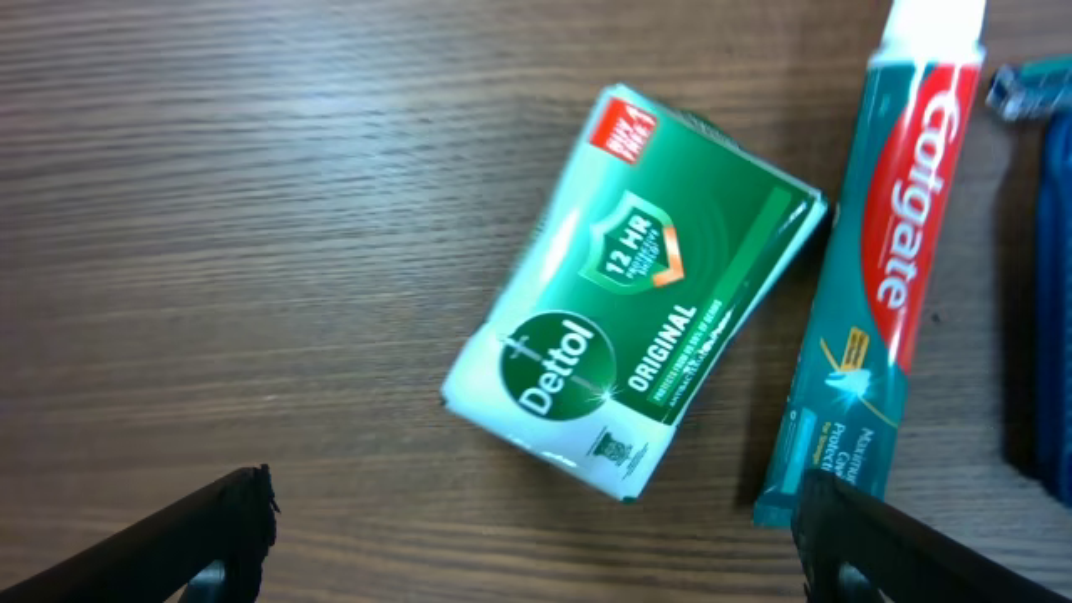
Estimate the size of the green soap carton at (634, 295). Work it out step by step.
Actual size ≈ 8.9 cm
Endpoints: (545, 460), (723, 135)
Size in the image = √((723 - 545)² + (460 - 135)²) = 371 px
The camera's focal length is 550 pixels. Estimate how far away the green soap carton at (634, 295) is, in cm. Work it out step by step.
Depth = focal length × actual size / size in the image = 550 × 8.9 / 371 = 13.2 cm
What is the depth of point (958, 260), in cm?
14.3
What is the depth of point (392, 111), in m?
0.153
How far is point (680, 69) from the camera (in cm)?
14.2
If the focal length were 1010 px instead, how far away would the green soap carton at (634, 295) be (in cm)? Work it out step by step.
Depth = focal length × actual size / size in the image = 1010 × 8.9 / 371 = 24.2 cm
